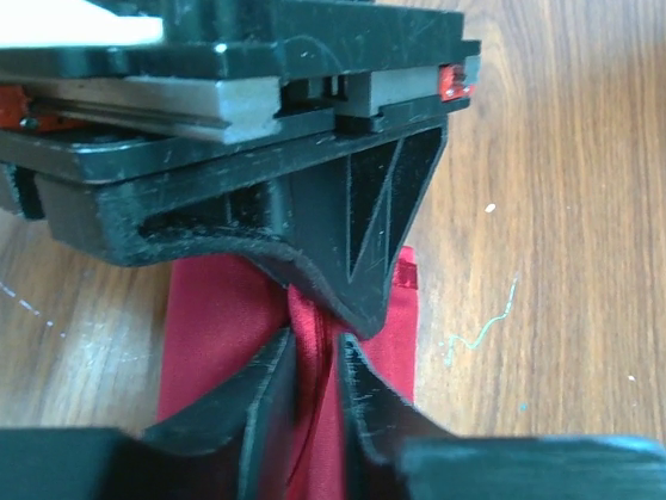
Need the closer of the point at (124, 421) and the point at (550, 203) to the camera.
point at (124, 421)
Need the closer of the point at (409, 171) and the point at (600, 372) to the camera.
point at (409, 171)
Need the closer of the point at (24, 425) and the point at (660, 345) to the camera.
point at (24, 425)
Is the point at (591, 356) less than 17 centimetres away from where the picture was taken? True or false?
False
